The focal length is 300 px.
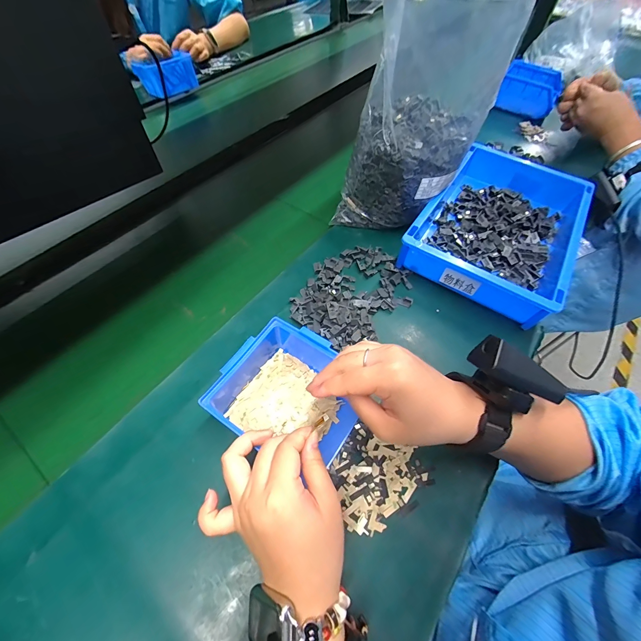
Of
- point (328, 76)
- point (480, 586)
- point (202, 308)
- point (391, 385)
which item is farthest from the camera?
point (328, 76)

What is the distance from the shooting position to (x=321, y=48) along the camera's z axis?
1.203 meters

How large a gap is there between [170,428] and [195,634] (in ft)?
0.573

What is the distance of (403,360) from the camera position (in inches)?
9.06

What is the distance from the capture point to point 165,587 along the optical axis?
0.265 meters

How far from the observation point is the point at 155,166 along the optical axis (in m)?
0.549

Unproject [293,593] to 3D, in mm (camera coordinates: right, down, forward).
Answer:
(-18, 180, 197)

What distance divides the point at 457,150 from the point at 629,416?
0.358m

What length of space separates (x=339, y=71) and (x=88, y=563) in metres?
1.683

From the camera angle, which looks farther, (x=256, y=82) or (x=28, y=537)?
(x=256, y=82)

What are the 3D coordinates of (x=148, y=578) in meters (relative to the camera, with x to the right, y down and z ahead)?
(-0.154, 0.231, 0.267)

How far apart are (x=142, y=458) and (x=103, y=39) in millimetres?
531

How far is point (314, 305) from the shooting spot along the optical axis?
1.330 feet

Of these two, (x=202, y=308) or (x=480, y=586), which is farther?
(x=202, y=308)

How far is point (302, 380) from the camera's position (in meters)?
0.357

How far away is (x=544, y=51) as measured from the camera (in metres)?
0.784

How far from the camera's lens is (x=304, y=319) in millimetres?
401

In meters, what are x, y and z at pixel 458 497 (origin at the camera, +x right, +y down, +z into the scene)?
(0.142, 0.182, 0.306)

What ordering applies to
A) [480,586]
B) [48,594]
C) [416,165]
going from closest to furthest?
[48,594] → [480,586] → [416,165]

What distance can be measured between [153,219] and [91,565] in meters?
0.524

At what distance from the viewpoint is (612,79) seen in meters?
0.547

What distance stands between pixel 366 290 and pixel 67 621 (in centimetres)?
44.8
